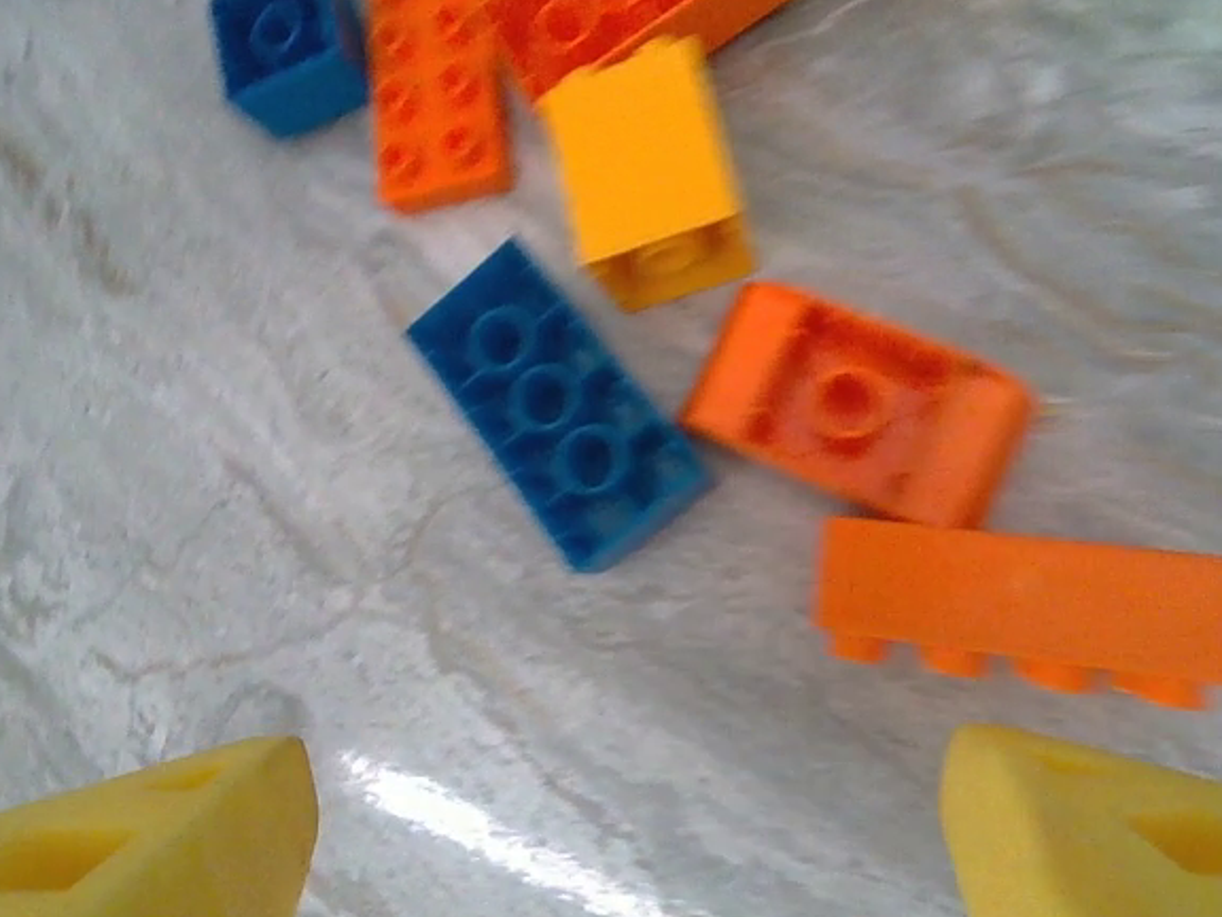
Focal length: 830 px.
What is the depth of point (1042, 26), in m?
0.17
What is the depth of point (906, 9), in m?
0.18
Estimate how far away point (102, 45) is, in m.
0.24
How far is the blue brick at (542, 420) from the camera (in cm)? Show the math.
Real size ≈ 3.2 cm
Endpoints: (497, 460), (616, 357)
Size in the image = sqrt((616 - 497)^2 + (460 - 357)^2) = 157 px
Distance from the camera = focal length * real size / size in the image = 830 * 3.2 / 157 = 16.9 cm
